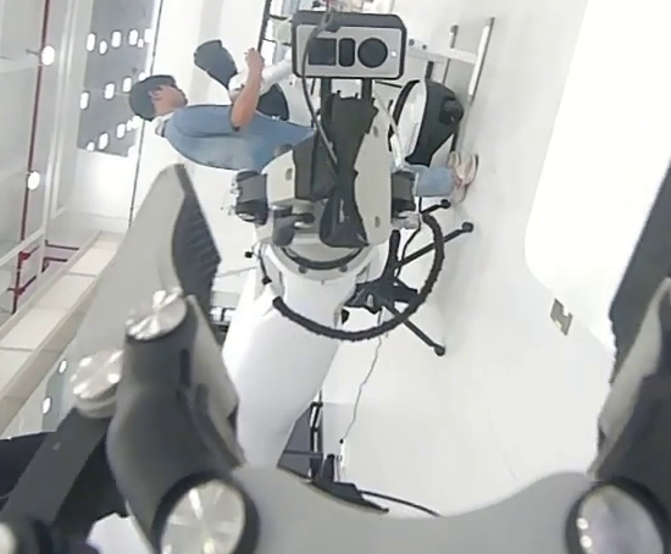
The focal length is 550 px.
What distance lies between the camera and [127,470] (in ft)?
0.263

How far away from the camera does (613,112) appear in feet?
1.562

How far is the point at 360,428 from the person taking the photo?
14.548 ft

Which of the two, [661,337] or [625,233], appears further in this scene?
[625,233]

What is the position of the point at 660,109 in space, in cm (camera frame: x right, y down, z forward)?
(27.7, -13.9, 40.7)

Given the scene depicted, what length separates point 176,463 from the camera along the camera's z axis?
79 millimetres

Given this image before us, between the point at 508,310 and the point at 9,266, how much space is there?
260.55 inches

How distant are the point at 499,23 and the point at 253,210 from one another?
2.775m

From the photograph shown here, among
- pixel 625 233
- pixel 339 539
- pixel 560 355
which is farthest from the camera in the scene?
pixel 560 355

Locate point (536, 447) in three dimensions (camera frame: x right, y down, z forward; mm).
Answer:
(674, 537, 1882)

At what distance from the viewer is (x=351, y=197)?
276mm

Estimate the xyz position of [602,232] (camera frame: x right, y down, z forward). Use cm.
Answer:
(25.0, -4.1, 48.1)

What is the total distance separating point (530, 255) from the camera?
62.1 cm

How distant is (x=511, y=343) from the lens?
83.24 inches

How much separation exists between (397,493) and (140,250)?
11.250 ft

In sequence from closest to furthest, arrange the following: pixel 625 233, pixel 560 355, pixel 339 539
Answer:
pixel 339 539
pixel 625 233
pixel 560 355

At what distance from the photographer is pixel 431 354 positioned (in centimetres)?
303.7

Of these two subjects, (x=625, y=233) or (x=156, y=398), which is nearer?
(x=156, y=398)

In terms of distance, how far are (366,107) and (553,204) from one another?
33.8cm

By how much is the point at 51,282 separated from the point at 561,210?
25.502ft

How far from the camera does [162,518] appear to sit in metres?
0.076

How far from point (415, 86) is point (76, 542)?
10.654 feet
